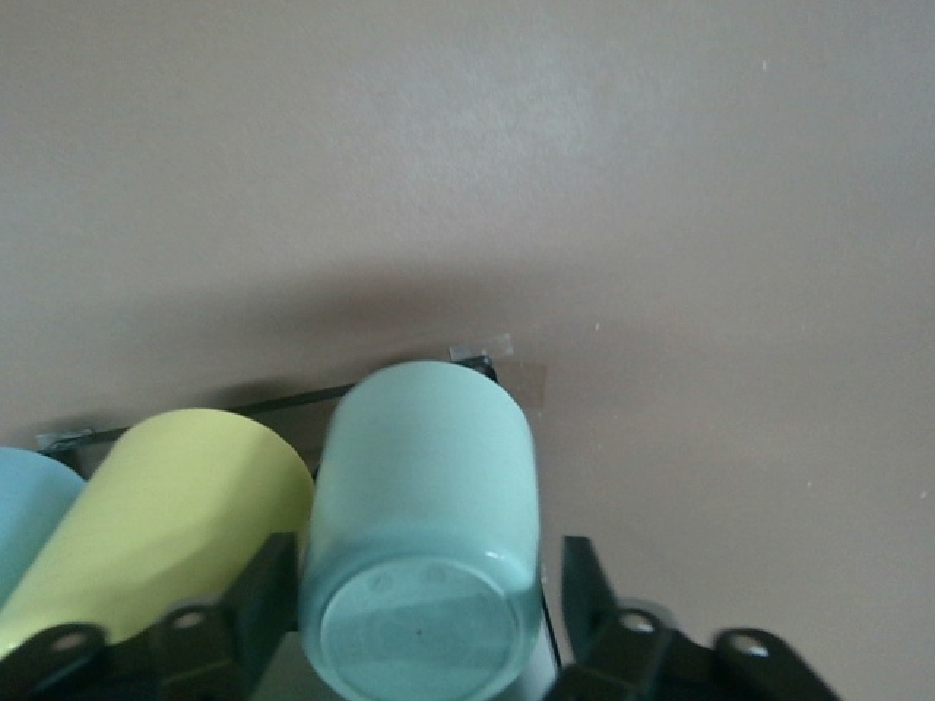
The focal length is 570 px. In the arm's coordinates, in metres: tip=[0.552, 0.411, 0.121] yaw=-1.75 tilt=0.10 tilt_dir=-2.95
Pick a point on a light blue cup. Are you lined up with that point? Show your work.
Light blue cup: pixel (420, 599)
Spot straight below the gripper: (434, 558)
Gap right in the picture ≈ -0.003 m
Gap up in the picture ≈ 0.010 m (measured parallel to the ground, though from here the point appears below the landing spot)
Picture right, in the arm's axes = (cos(yaw), sin(yaw)) = (cos(-1.75), sin(-1.75)) = (-0.178, -0.984)
Picture up, in the arm's axes = (-sin(yaw), cos(yaw)) = (0.984, -0.178)
Move = gap right × picture right + gap up × picture up = -0.003 × (-0.178, -0.984) + 0.010 × (0.984, -0.178) = (0.010, 0.001) m
Target = tip + move = (0.552, 0.411) + (0.010, 0.001) = (0.562, 0.412) m
Length of the move = √(0.010² + 0.001²) = 0.010 m
Lined up (within 0.02 m)? 0.010 < 0.02, so yes
